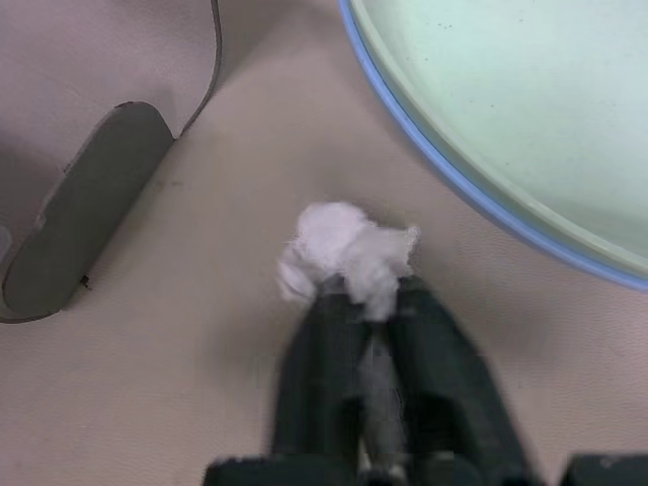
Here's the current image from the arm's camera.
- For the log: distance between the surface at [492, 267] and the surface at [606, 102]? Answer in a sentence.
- A string stretched from the surface at [492, 267] to the surface at [606, 102] would measure 5.7 cm.
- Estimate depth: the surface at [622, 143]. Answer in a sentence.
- The camera depth at the surface at [622, 143] is 10.6 cm.
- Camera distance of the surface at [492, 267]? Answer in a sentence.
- Looking through the camera, the surface at [492, 267] is about 10.2 cm away.
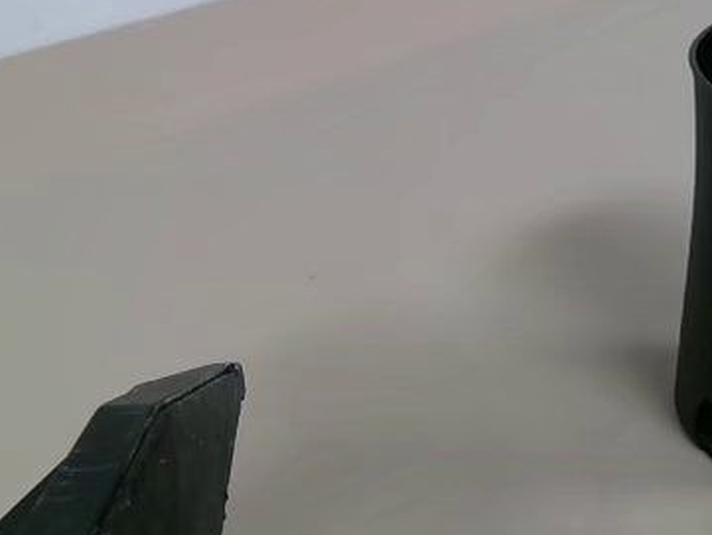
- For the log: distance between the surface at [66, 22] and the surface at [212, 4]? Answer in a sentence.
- A string stretched from the surface at [66, 22] to the surface at [212, 4] would measure 8.7 cm.
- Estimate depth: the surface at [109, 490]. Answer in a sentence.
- The camera depth at the surface at [109, 490] is 6.8 cm.
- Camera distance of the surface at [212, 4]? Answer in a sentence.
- Looking through the camera, the surface at [212, 4] is about 50.8 cm away.
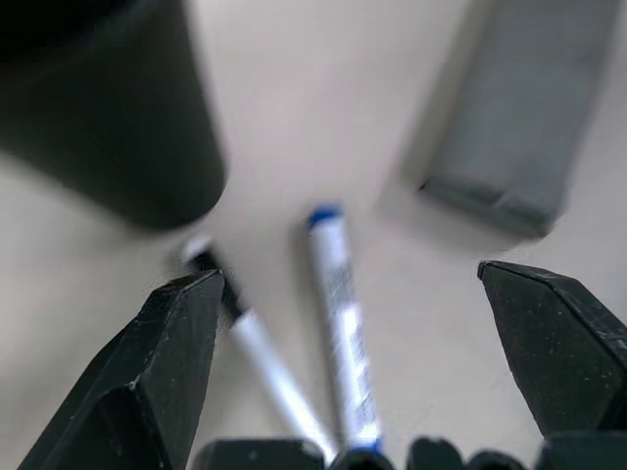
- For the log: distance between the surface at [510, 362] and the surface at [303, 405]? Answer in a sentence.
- A string stretched from the surface at [510, 362] to the surface at [303, 405] would measure 9.4 cm.
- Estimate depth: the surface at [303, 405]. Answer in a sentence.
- The camera depth at the surface at [303, 405] is 15.9 cm.
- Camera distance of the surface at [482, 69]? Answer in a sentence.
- Looking through the camera, the surface at [482, 69] is about 18.3 cm away.
